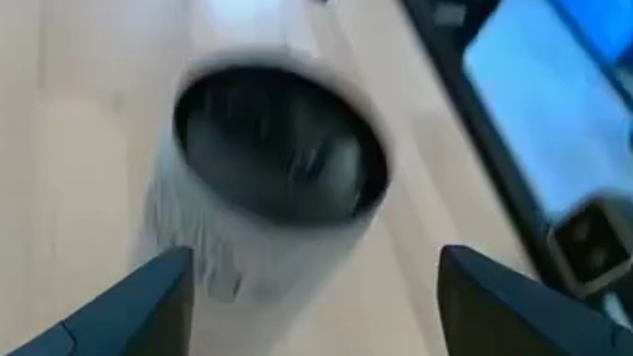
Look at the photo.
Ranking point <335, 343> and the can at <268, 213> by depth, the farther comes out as point <335, 343>.
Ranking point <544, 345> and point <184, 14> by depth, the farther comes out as point <184, 14>.
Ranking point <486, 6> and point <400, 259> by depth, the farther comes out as point <486, 6>.
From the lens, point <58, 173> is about 11.6 inches away.
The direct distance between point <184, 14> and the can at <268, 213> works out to 12.2 inches.
